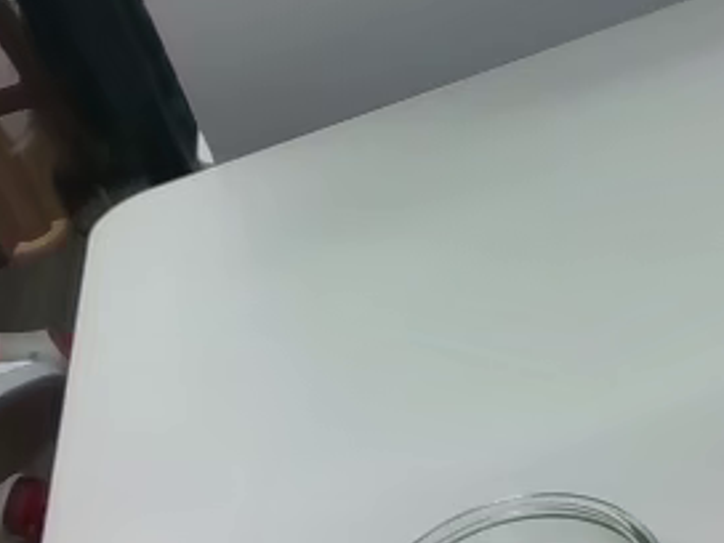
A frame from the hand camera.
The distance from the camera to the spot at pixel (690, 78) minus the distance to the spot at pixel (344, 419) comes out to 12 centimetres.
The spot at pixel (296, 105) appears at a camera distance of 85 centimetres.
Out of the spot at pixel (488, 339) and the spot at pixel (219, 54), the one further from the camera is the spot at pixel (219, 54).
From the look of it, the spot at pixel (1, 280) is 246 centimetres from the camera.
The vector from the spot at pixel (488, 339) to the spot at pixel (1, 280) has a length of 200 centimetres.
